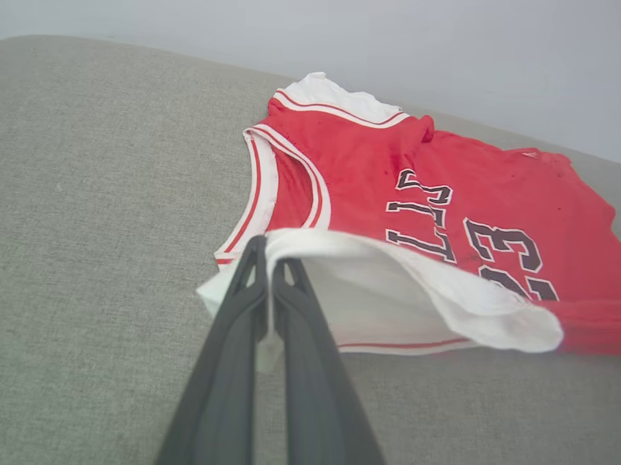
Looking at this photo, what's the depth of point column 193, row 349? Roughly is fine. Don't use digits.
Answer:
seven inches
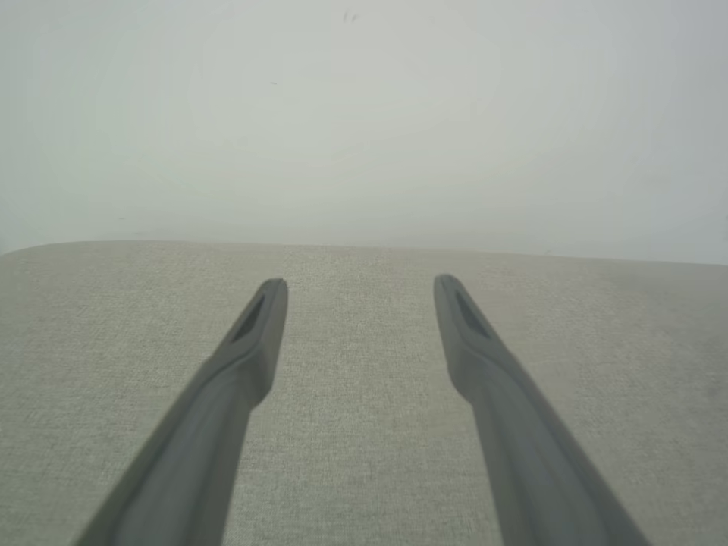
Looking at this photo, what's the depth of point column 139, row 140? Roughly is fine. Don't use digits.
Answer:
twenty-three inches
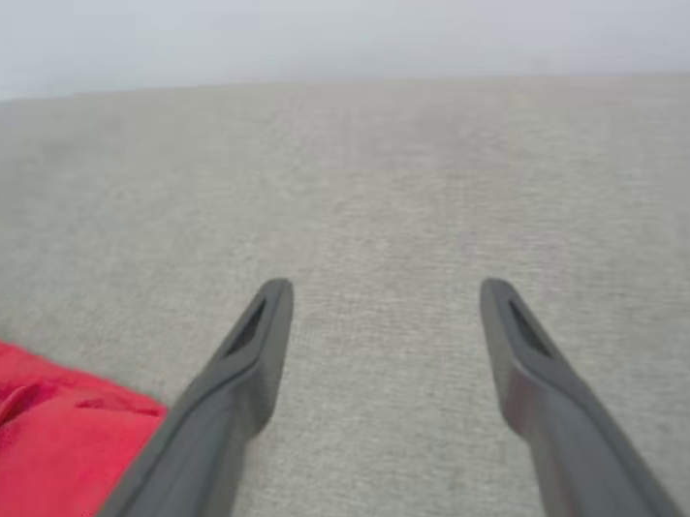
Looking at this photo, what's the depth of point column 409, row 148? Roughly is fine. Don't use digits.
Answer:
twelve inches
